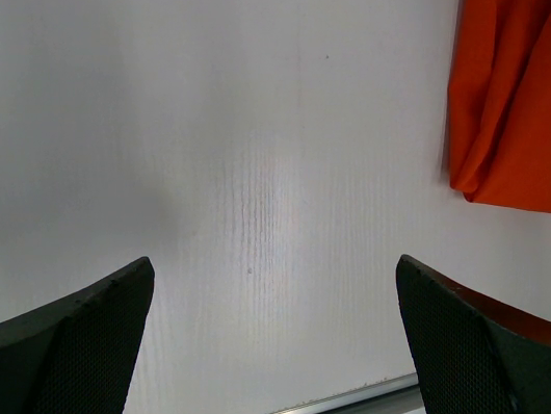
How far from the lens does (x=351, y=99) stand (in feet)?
0.849

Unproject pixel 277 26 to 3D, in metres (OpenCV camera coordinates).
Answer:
(0.001, -0.104, 0.233)

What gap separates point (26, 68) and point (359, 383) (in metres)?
0.287

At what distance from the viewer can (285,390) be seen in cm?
27.2

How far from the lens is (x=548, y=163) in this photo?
324 millimetres

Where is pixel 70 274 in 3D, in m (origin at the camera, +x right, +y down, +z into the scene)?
(-0.107, 0.035, 0.210)

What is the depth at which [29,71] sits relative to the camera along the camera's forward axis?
0.629 ft

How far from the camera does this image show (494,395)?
80mm

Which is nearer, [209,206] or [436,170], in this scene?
[209,206]

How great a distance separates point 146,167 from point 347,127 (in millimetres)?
128

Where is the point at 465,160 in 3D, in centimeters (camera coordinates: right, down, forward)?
(14.0, -3.4, 29.3)

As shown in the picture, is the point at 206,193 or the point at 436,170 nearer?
the point at 206,193

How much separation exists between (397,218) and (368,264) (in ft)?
0.128

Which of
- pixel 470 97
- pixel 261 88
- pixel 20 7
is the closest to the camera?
pixel 20 7

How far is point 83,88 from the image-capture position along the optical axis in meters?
0.201

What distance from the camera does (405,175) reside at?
0.932ft

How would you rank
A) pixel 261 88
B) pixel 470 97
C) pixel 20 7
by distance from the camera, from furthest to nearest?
pixel 470 97
pixel 261 88
pixel 20 7

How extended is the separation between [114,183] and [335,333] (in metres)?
0.176

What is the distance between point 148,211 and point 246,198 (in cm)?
5.7

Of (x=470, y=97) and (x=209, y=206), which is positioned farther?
(x=470, y=97)

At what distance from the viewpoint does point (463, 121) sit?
0.948 feet

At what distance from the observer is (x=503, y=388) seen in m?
0.076

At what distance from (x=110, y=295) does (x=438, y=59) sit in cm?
26.5
